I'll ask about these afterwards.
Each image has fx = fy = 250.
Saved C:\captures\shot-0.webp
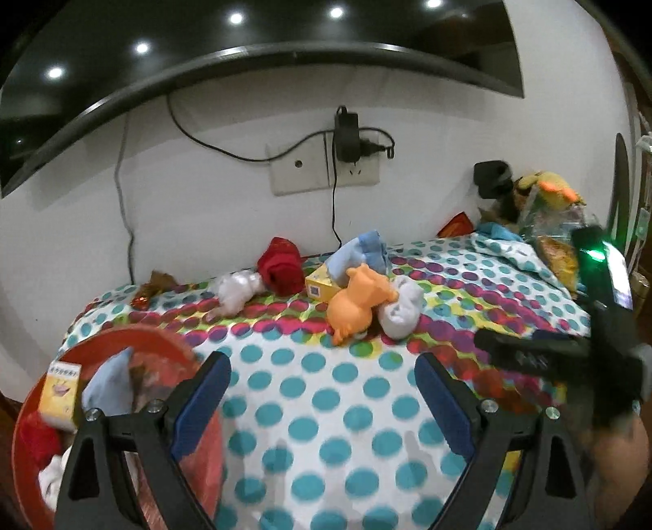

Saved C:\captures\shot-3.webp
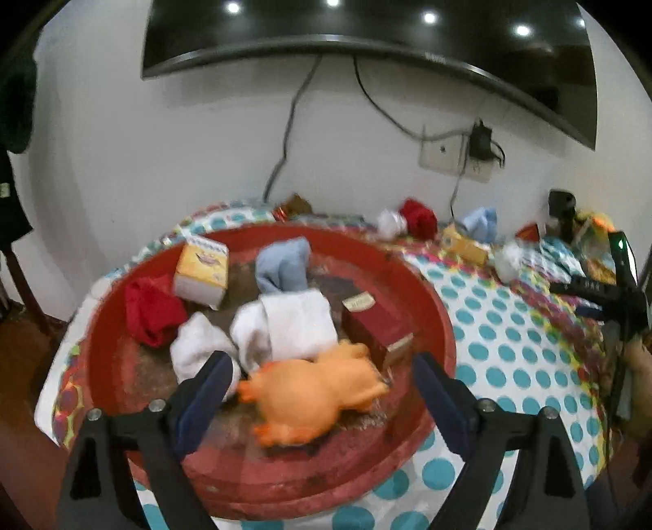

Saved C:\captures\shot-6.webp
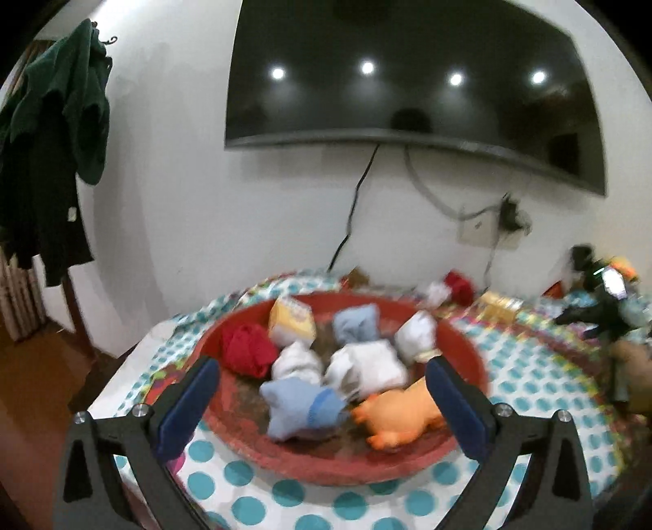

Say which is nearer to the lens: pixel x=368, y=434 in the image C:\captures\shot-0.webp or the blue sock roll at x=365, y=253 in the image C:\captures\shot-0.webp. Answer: pixel x=368, y=434 in the image C:\captures\shot-0.webp
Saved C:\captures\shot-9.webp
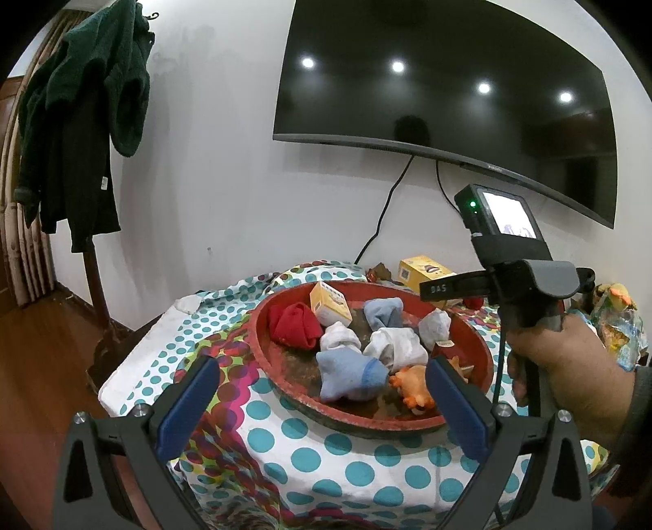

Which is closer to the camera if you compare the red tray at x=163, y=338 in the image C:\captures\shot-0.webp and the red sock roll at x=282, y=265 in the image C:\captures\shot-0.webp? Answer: red tray
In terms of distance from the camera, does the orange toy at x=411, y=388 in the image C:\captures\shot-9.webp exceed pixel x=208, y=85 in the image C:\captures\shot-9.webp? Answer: no
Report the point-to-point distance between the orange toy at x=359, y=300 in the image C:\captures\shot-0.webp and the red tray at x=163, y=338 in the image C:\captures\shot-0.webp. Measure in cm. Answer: 21.4
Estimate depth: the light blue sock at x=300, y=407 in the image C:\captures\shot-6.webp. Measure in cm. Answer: 16.7
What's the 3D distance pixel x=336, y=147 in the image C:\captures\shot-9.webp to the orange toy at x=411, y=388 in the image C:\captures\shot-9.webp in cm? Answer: 53.9
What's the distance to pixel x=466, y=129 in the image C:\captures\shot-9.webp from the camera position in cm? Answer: 37.2
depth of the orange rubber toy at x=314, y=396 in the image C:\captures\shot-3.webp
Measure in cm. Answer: 12.5
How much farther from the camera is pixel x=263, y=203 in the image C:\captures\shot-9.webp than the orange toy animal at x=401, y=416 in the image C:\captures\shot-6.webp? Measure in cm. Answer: 46.9
